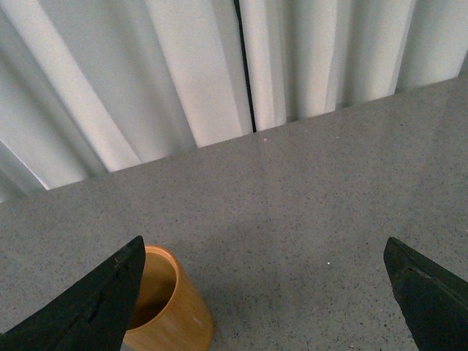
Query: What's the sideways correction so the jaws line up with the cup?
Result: Left 2.3 in
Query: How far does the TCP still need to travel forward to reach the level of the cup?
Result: Approx. 2.7 in
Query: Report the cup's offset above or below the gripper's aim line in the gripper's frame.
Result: Down 5.8 in
